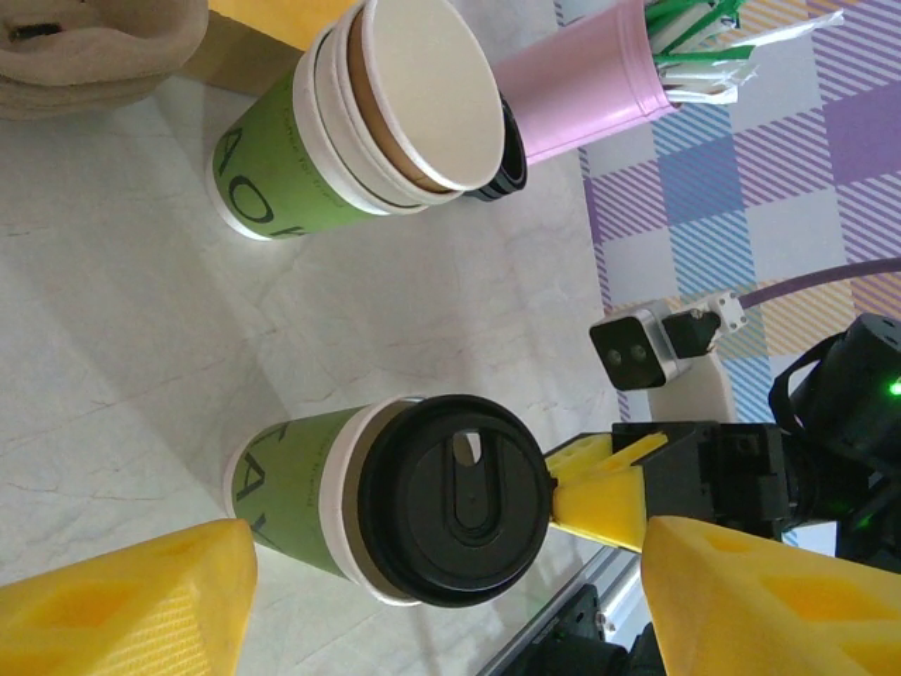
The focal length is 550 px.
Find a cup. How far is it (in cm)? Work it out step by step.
Position in the image: (414, 499)
Opposite edges: (387, 402), (387, 603)
Size in the image = 603 - 402 = 201 px
Physical size ≈ 8.0 cm
Distance from the camera = focal length * physical size / size in the image = 550 * 8.0 / 201 = 21.9 cm
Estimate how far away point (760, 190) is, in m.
0.63
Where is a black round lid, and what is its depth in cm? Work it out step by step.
Position in the image: (452, 524)
Opposite edges: (455, 396), (455, 606)
Size in the image = 606 - 396 = 210 px
Physical size ≈ 8.5 cm
Distance from the camera = focal length * physical size / size in the image = 550 * 8.5 / 210 = 22.3 cm
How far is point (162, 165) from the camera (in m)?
0.28
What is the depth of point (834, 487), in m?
0.29
